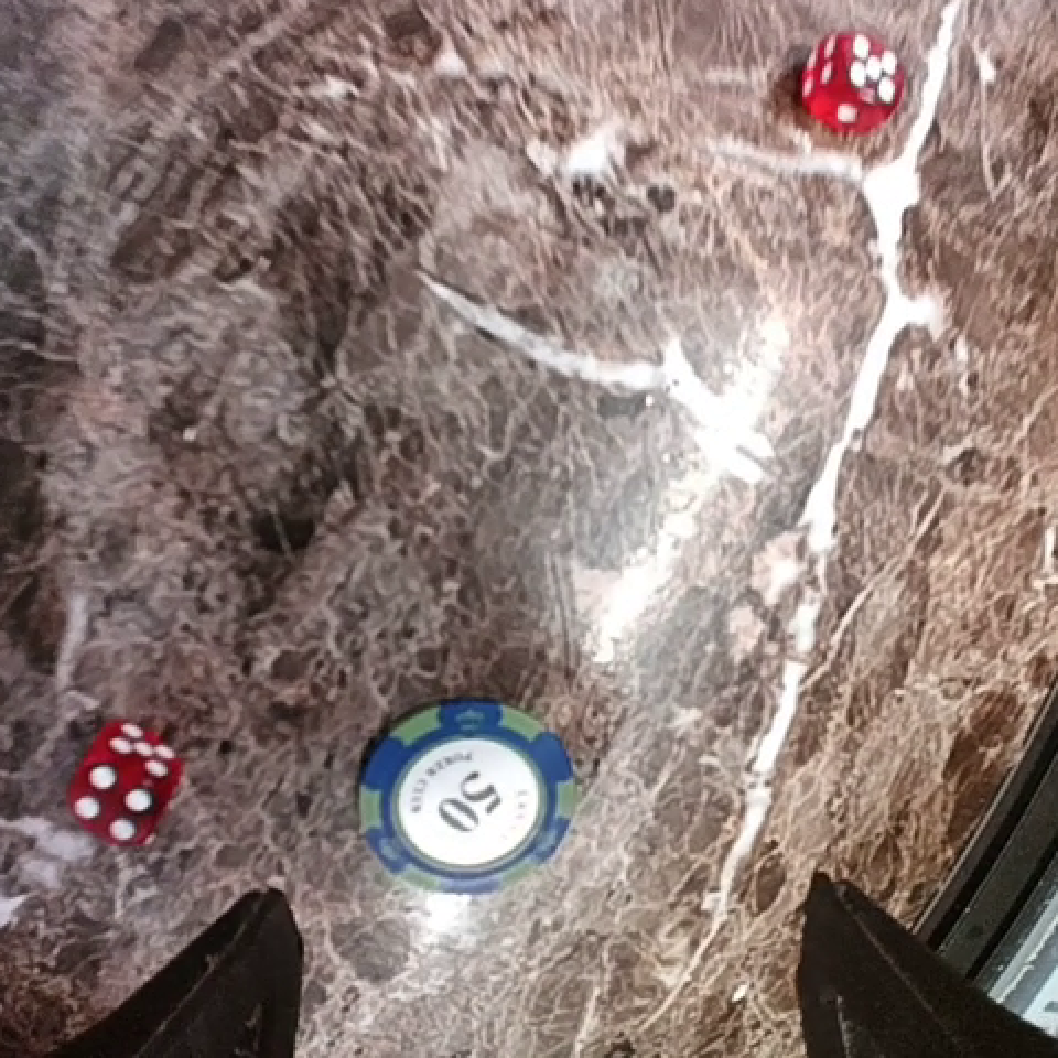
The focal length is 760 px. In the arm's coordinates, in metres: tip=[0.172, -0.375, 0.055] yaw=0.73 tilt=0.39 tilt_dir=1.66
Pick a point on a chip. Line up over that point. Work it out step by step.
Chip: pixel (470, 783)
Where the gripper would land: (495, 807)
Offset right in the picture ~ -0.004 m
Offset up in the picture ~ 0.005 m
Picture right, in the arm's axes = (cos(yaw), sin(yaw)) = (cos(0.73), sin(0.73)) = (0.745, 0.667)
Picture up, in the arm's axes = (-sin(yaw), cos(yaw)) = (-0.667, 0.745)
Move = offset right * picture right + offset up * picture up = -0.004 * (0.745, 0.667) + 0.005 * (-0.667, 0.745) = (-0.006, 0.001) m
New position = tip + move = (0.172, -0.375) + (-0.006, 0.001) = (0.166, -0.374) m
Length of the move = sqrt((-0.006)**2 + 0.001**2) = 0.006 m
Lined up to begin with (within 0.02 m)? 0.006 < 0.02, so yes
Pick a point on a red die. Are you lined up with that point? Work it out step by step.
Red die: pixel (126, 776)
Where the gripper would land: (495, 807)
Offset right in the picture ~ -0.062 m
Offset up in the picture ~ 0.015 m
Picture right, in the arm's axes = (cos(yaw), sin(yaw)) = (cos(0.73), sin(0.73)) = (0.745, 0.667)
Picture up, in the arm's axes = (-sin(yaw), cos(yaw)) = (-0.667, 0.745)
Move = offset right * picture right + offset up * picture up = -0.062 * (0.745, 0.667) + 0.015 * (-0.667, 0.745) = (-0.056, -0.030) m
New position = tip + move = (0.172, -0.375) + (-0.056, -0.030) = (0.116, -0.405) m
Length of the move = sqrt((-0.056)**2 + (-0.030)**2) = 0.064 m
Lined up (within 0.02 m)? 0.064 >= 0.02, so no
